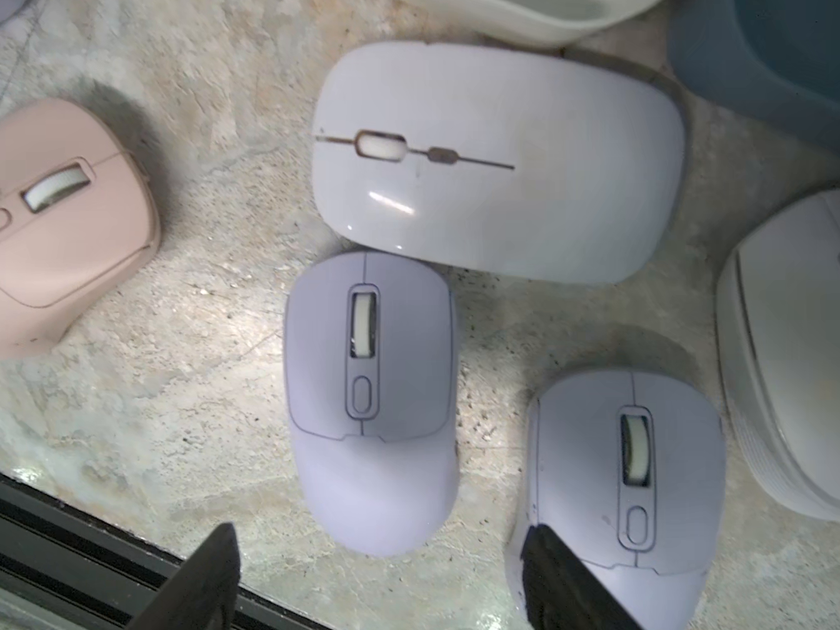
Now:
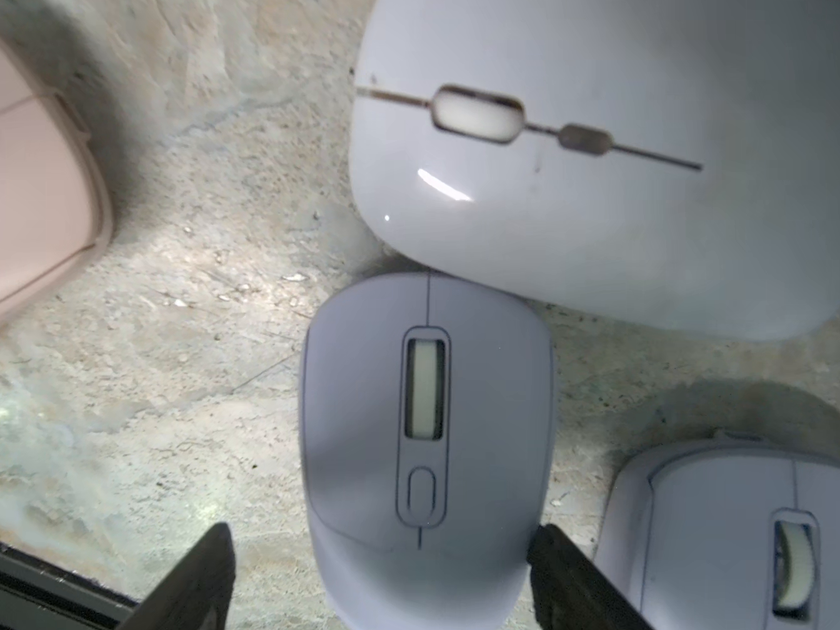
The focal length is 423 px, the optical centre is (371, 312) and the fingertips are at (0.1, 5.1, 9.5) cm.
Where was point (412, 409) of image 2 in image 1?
[354, 339]
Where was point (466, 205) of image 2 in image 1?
[381, 202]
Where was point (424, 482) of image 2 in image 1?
[363, 386]
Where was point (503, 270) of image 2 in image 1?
[409, 243]
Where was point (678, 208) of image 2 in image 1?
[507, 193]
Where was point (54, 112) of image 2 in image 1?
[129, 163]
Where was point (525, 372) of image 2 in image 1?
[433, 314]
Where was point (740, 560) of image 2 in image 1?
[597, 447]
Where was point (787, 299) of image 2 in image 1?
[597, 250]
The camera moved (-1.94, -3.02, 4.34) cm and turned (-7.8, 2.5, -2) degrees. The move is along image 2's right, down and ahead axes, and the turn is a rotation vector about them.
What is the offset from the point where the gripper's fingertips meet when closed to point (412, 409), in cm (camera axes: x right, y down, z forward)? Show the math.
Match in image 1: (354, 339)
Lens distortion: small
Corrected for the turn = (354, 339) rotated by (7.8, -2.5, 2) degrees = (335, 280)
Shift in y = 280 - 409 = -129 px
Pixels from centre = 280 - 312 = -32 px
Depth = (focal length * move down - pixels from centre * move ahead) / shift = (423 * (-3.02) - (-32) * 4.34) / (-129) = (-1277.46 - (-138.88)) / (-129) = -1138.58 / (-129) = 8.8 cm
Right of the camera = (x - centre x) * depth / focal length = (412 - 371) * 8.8 / 423 = 0.9 cm
Down from the camera = (y - centre y) * depth / focal length = (409 - 312) * 8.8 / 423 = 2.0 cm
Offset = (right, down, depth) - fingertips = (0.9, 2.0, 8.8) - (0.1, 5.1, 9.5) = (0.8, -3.1, -0.7) cm
If I closed now, would that point be between the fingertips? no
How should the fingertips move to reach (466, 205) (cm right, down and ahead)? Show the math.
Match in image 1: (381, 202)
Lens distortion: small
Corrected for the turn = (381, 202) rotated by (7.8, -2.5, 2) degrees = (368, 138)
Shift in x = 368 - 466 = -98 px
Pixels from centre = 368 - 371 = -3 px
Depth = (focal length * move right - pixels from centre * move ahead) / shift = (423 * (-1.94) - (-3) * 4.34) / (-98) = (-820.62 - (-13.02)) / (-98) = -807.6 / (-98) = 8.2 cm
Right of the camera ≈ 1.9 cm
Down from the camera ≈ -1.9 cm
Offset = (right, down, depth) - fingertips = (1.9, -1.9, 8.2) - (0.1, 5.1, 9.5) = (1.8, -7.0, -1.3) cm
If I closed now, would that point be between the fingertips? no
